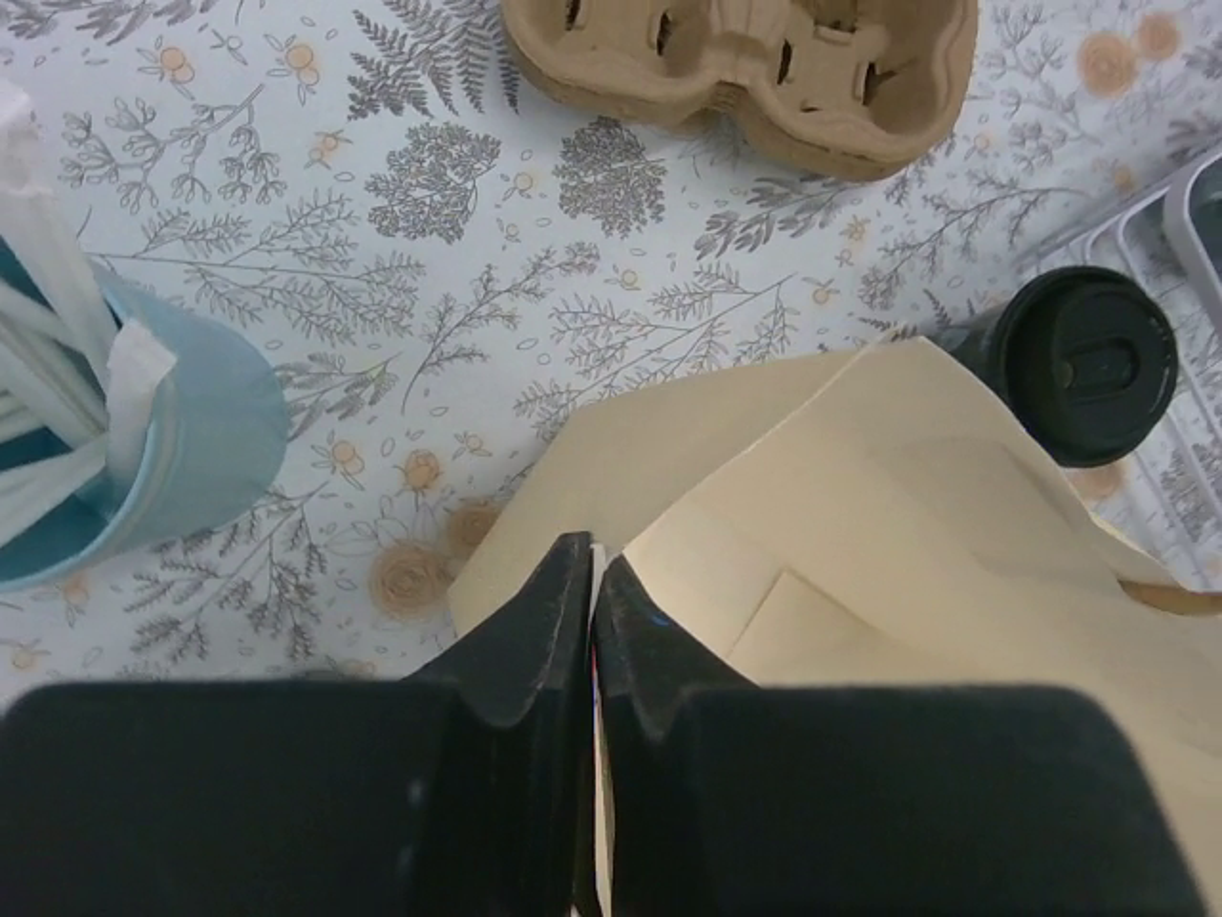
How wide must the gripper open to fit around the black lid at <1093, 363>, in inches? To fit around the black lid at <1093, 363>, the fingers should spread 3.0 in.
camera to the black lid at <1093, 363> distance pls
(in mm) In this image, the depth of the black lid at <1093, 363> is roughly 321 mm.
